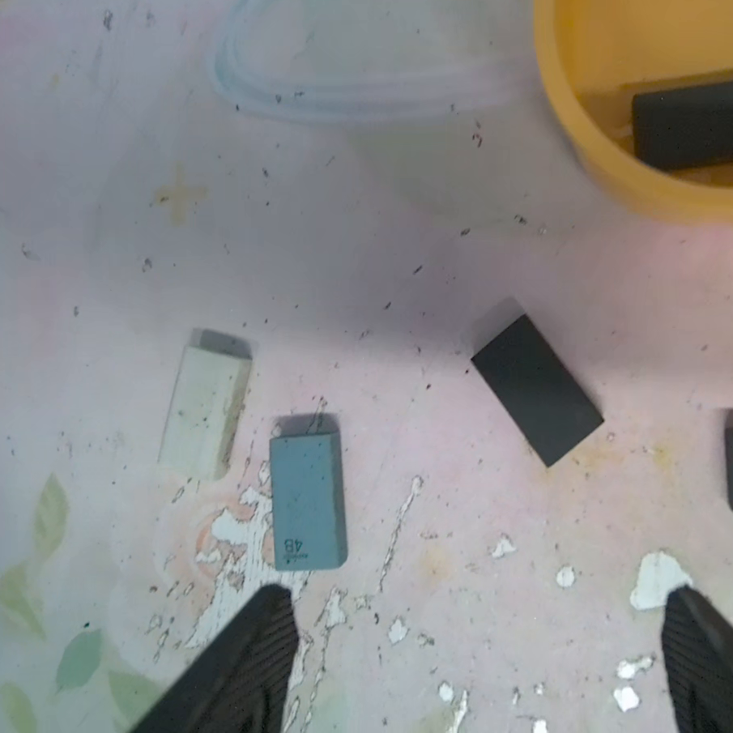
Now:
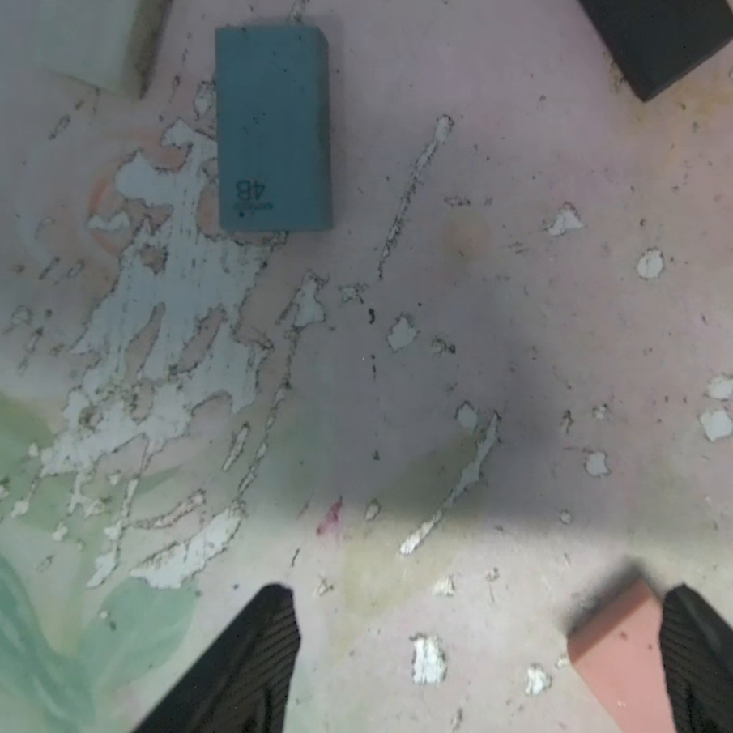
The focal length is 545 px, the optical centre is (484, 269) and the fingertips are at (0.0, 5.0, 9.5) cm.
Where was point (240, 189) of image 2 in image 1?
[287, 545]
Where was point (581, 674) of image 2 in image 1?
out of view
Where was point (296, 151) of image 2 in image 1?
[320, 517]
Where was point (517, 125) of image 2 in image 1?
[465, 480]
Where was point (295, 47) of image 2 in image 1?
[317, 450]
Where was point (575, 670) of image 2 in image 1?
out of view
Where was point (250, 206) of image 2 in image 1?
[293, 556]
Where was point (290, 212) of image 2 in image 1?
[318, 559]
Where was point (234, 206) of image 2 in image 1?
[283, 555]
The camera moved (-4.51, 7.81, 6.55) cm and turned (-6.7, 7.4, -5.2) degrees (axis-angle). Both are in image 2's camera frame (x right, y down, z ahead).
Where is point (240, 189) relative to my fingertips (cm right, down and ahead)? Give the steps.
Same point in image 1: (287, 545)
Lens distortion: small, but non-square pixels can throw off triangulation
Estimated depth ≈ 12.5 cm
Right of the camera = (x - centre x) · depth / focal length = (240 - 484) · 12.5 / 545 = -5.6 cm
Down from the camera = (y - centre y) · depth / focal length = (189 - 269) · 12.5 / 545 = -1.8 cm
From the fingertips = (right, down, depth) - fingertips = (-5.6, -1.8, 12.5) - (0.0, 5.0, 9.5) = (-5.6, -6.8, 3.0) cm
Between the fingers? no
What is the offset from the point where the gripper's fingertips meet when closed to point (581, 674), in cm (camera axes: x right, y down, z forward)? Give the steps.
Same point in image 1: out of view, so can't triangulate
Estimated depth ≈ 12.7 cm
Right of the camera ≈ 2.3 cm
Down from the camera ≈ 8.8 cm
From the fingertips = (right, down, depth) - fingertips = (2.3, 8.8, 12.7) - (0.0, 5.0, 9.5) = (2.3, 3.8, 3.2) cm
Between the fingers? no
